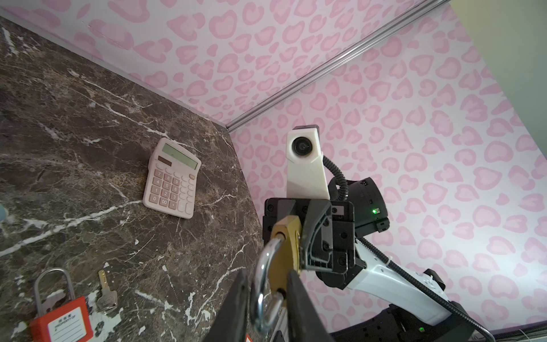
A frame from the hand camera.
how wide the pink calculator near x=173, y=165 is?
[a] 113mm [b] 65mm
a
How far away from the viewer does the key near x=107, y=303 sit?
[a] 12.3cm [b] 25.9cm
b
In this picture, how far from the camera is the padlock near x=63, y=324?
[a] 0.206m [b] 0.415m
a
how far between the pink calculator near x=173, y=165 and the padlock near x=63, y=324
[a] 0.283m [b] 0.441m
a
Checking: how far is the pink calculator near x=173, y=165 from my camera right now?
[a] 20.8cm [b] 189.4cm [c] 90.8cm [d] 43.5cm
d
